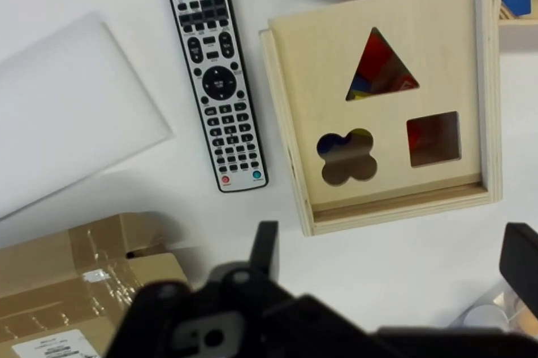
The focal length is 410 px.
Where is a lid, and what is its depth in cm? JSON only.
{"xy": [389, 115], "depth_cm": 27.3}
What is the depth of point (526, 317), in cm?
44.8
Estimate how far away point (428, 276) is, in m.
0.48
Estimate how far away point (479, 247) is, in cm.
46.3
